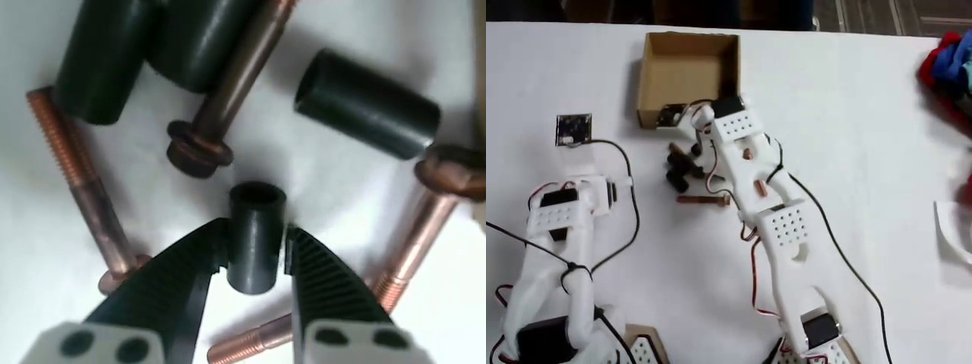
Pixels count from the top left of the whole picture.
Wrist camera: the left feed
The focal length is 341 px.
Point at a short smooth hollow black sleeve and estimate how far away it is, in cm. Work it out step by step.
Location: (257, 227)
Edge pixels: (254, 294), (258, 181)
Size in the image = √((258 − 254)² + (294 − 181)²) = 113 px
Real size ≈ 4.2 cm
Depth = focal length × real size / size in the image = 341 × 4.2 / 113 = 12.7 cm
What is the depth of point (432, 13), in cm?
10.0
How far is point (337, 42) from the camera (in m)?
0.11
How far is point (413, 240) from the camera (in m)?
0.13
